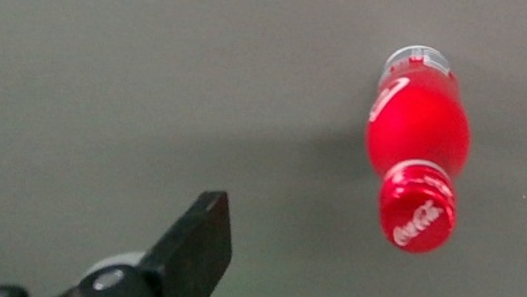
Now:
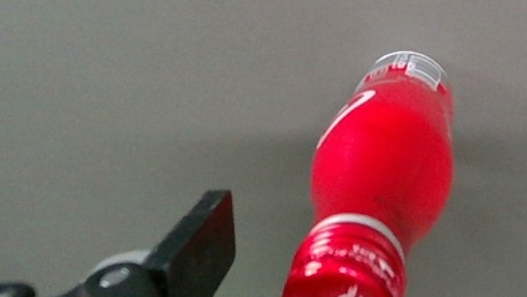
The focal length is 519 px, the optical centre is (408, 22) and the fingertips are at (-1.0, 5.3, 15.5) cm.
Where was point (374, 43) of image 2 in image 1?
[385, 41]
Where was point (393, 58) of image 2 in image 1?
[409, 51]
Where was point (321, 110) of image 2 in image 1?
[334, 104]
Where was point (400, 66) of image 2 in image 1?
[418, 58]
